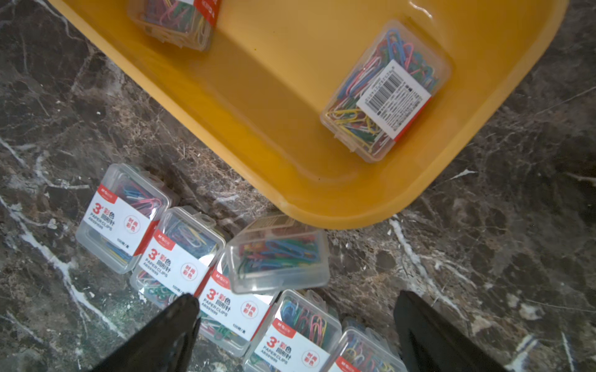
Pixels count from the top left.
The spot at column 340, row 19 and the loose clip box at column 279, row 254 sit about 15 cm from each other.
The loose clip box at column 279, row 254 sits 11 cm from the camera.
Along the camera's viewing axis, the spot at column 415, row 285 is 16 cm out.
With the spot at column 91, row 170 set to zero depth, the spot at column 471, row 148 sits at -3 cm.
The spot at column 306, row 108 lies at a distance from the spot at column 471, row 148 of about 12 cm.
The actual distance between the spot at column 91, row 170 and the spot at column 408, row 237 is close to 28 cm.
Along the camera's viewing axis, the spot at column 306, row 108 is 16 cm out.
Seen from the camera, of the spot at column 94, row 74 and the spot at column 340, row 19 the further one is the spot at column 94, row 74.
